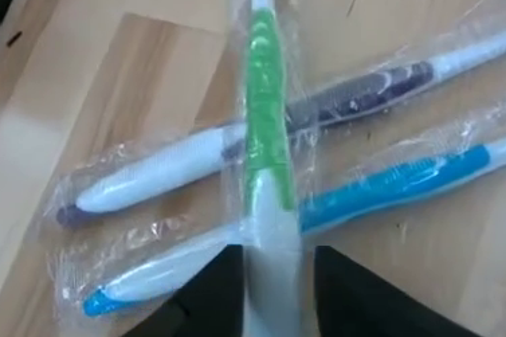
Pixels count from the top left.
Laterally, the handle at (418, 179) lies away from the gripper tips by 3.4 centimetres right.
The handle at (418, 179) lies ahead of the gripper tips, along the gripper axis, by 0.7 centimetres.
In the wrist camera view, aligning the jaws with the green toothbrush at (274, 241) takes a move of 0.2 centimetres left and 0.7 centimetres up.
